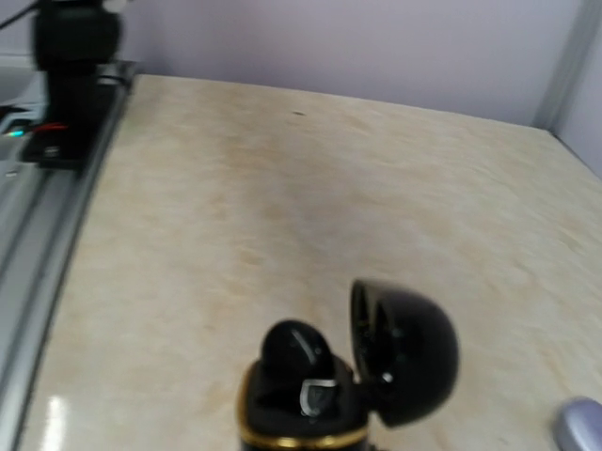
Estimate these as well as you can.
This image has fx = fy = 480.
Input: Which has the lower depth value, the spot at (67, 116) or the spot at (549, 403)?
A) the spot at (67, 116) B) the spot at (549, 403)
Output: B
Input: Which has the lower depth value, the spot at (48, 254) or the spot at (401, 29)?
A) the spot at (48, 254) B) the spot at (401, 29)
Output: A
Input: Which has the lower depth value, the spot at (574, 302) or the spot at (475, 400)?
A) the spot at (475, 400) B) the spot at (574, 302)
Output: A
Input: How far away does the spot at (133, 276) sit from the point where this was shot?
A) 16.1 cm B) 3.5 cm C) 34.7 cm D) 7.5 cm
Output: C
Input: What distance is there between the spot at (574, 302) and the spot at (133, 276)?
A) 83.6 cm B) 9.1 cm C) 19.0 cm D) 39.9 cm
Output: D
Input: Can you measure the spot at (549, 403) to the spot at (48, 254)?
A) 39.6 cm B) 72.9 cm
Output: A
